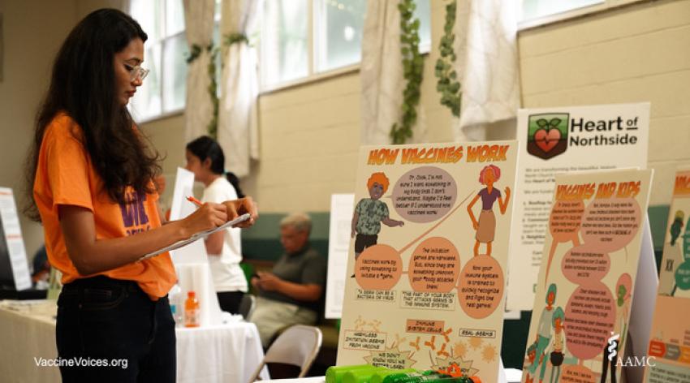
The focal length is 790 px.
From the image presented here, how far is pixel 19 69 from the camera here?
10.6 meters

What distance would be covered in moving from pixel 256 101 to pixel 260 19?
725 mm

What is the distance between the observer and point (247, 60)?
6918mm

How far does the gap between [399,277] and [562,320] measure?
41 centimetres

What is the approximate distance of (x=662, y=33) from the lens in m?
3.77

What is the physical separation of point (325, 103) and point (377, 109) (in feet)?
3.14

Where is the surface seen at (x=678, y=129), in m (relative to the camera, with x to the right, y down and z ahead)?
(1.55, -0.29, 3.70)

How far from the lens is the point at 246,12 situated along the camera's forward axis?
6.88 meters

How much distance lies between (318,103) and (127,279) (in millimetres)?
4391

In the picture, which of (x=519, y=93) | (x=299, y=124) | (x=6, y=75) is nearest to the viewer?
(x=519, y=93)

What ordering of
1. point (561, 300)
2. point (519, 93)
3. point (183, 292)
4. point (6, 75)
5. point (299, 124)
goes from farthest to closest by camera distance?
1. point (6, 75)
2. point (299, 124)
3. point (519, 93)
4. point (183, 292)
5. point (561, 300)

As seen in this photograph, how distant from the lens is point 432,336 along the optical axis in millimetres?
1893

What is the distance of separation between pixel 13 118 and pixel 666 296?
10358mm

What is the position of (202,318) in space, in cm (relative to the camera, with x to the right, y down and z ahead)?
(-60, 54, 336)

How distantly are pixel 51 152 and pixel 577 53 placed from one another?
10.1 ft

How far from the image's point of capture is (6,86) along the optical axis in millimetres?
10555

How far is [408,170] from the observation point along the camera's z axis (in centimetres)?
204

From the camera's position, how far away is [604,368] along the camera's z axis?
5.23 ft

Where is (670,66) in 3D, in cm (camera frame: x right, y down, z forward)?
(153, -59, 373)

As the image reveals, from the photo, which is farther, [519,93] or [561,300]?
[519,93]

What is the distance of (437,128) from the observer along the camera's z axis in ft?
16.8

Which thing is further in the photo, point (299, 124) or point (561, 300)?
point (299, 124)
